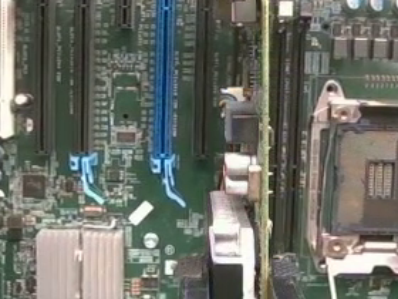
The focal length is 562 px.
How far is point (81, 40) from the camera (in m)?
0.28
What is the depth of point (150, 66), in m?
0.29
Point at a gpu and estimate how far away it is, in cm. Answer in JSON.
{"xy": [233, 275], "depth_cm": 13.2}
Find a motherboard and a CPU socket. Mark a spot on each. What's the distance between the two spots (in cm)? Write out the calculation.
Motherboard: pixel (121, 110), depth ≈ 29.1 cm
CPU socket: pixel (375, 170), depth ≈ 29.7 cm
Difference in the image plane ≈ 13.8 cm
Depth difference = 29.7 - 29.1 = 0.6 cm
Distance = √(difference in the image plane² + depth difference²) = √(13.8² + 0.6²) = 13.8 cm
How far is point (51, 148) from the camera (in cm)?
28.8
